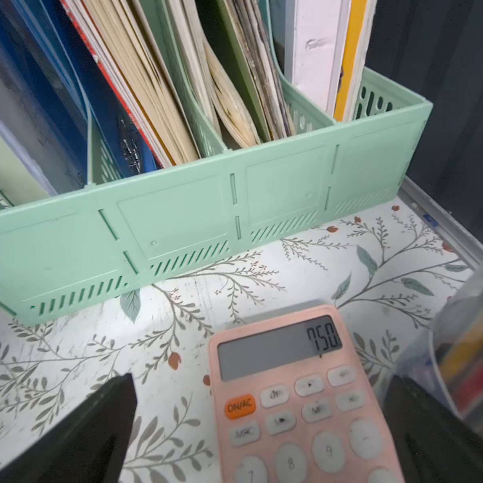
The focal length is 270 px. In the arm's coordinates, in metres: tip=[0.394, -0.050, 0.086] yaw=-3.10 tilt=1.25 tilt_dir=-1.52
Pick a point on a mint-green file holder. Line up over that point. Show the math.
Mint-green file holder: pixel (181, 226)
Going straight down, the gripper lands at: (267, 439)
Gap right in the image ≈ -0.062 m
Gap up in the image ≈ 0.115 m
Image right, in the arm's axes = (cos(yaw), sin(yaw)) = (cos(-3.10), sin(-3.10)) = (-0.999, -0.042)
Image up, in the arm's axes = (-sin(yaw), cos(yaw)) = (0.042, -0.999)
Move = gap right × image right + gap up × image up = -0.062 × (-0.999, -0.042) + 0.115 × (0.042, -0.999) = (0.067, -0.112) m
Target = tip + move = (0.394, -0.050) + (0.067, -0.112) = (0.461, -0.162) m
Distance to move = √(0.067² + (-0.112)²) = 0.131 m
Lined up already (within 0.02 m)? 0.131 ≥ 0.02, so no
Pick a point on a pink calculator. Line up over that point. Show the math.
Pink calculator: pixel (290, 409)
Going straight down, the gripper lands at: (267, 439)
Gap right in the image ≈ 0.014 m
Gap up in the image ≈ 0.013 m
Image right, in the arm's axes = (cos(yaw), sin(yaw)) = (cos(-3.10), sin(-3.10)) = (-0.999, -0.042)
Image up, in the arm's axes = (-sin(yaw), cos(yaw)) = (0.042, -0.999)
Move = gap right × image right + gap up × image up = 0.014 × (-0.999, -0.042) + 0.013 × (0.042, -0.999) = (-0.013, -0.014) m
Target = tip + move = (0.394, -0.050) + (-0.013, -0.014) = (0.381, -0.064) m
Distance to move = √((-0.013)² + (-0.014)²) = 0.019 m
Lined up already (within 0.02 m)? 0.019 < 0.02, so yes
